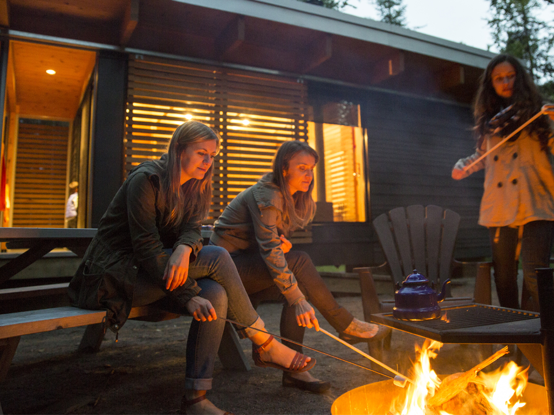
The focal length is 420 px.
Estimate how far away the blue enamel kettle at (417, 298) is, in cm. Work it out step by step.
Opposite edges: (416, 269), (403, 320)
Physical size: about 20.0 cm
Size in pixels = sqrt((416 - 403)^2 + (320 - 269)^2) = 53 px
Distance = focal length * physical size / size in pixels = 420 * 20.0 / 53 = 158.5 cm
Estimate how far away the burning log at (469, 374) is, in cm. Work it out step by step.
Opposite edges: (427, 404), (508, 350)
Physical size: about 34.1 cm
Size in pixels = sqrt((508 - 427)^2 + (404 - 350)^2) = 97 px
Distance = focal length * physical size / size in pixels = 420 * 34.1 / 97 = 147.6 cm
